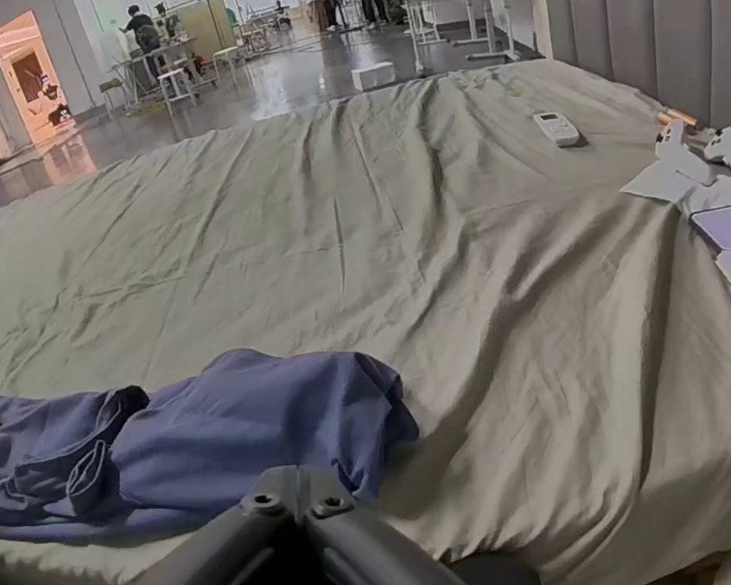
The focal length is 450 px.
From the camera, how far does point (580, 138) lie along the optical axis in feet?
2.14

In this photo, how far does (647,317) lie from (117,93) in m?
7.19

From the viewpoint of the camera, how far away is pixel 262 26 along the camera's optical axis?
6.23 metres

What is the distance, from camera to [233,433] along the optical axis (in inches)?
9.90

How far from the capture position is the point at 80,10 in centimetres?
518.4

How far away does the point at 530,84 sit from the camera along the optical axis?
92.5cm

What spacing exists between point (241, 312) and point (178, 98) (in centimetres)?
528.9

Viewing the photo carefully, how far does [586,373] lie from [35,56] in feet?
27.85

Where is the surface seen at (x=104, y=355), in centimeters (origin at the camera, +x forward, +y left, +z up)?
(43.3, 28.1, -7.1)

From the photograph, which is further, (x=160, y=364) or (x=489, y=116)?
(x=489, y=116)

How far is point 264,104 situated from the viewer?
3.75 meters

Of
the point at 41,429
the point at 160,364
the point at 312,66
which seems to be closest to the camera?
the point at 41,429

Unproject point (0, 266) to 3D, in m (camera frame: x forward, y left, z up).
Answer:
(0.719, 0.742, 0.049)

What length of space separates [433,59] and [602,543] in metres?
4.36

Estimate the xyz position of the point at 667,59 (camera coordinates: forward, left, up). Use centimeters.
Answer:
(64.9, -57.4, 41.4)

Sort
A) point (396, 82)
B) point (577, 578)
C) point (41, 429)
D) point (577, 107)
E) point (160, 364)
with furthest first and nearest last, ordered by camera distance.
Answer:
1. point (396, 82)
2. point (577, 107)
3. point (160, 364)
4. point (41, 429)
5. point (577, 578)

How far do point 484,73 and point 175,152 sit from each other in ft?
2.73

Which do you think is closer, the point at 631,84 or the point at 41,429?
the point at 41,429

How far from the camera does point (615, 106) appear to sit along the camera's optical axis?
28.85 inches

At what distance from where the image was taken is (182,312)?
47.3 centimetres

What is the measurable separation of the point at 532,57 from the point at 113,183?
3.34 m

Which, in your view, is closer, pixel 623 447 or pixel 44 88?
pixel 623 447

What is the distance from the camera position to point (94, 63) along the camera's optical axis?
5.65m
